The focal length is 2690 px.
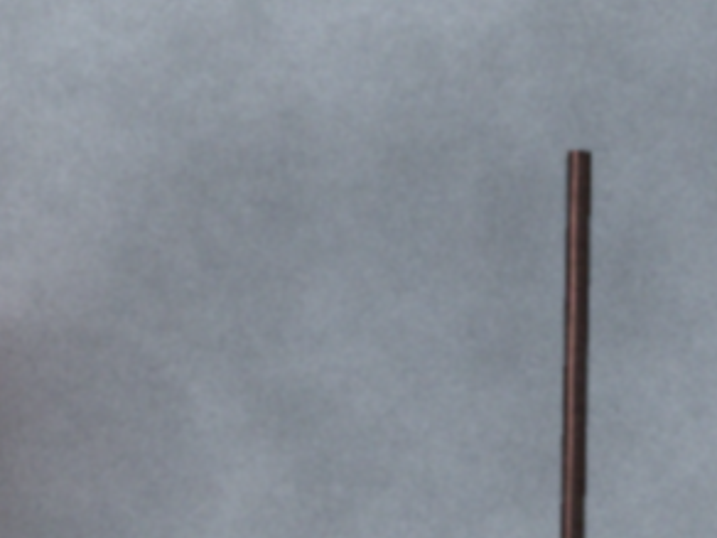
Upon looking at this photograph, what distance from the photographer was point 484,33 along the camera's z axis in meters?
0.715

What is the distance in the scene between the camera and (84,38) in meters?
0.707

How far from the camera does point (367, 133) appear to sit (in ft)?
2.319

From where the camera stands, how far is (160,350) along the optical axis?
691mm

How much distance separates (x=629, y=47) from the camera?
71.7 centimetres
